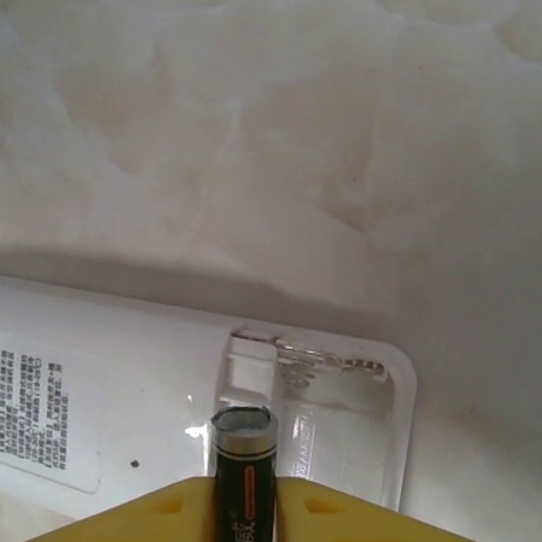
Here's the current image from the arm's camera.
Question: Do you agree or disagree: the gripper isn't to the right of the printed label at (32, 404) in the wrist camera image.
(A) disagree
(B) agree
Answer: A

Question: If this photo were printed on thin paper and viewed through the back against a light, would the battery at (245, 444) appear to the right or left of the printed label at (32, 404)?
(A) right
(B) left
Answer: B

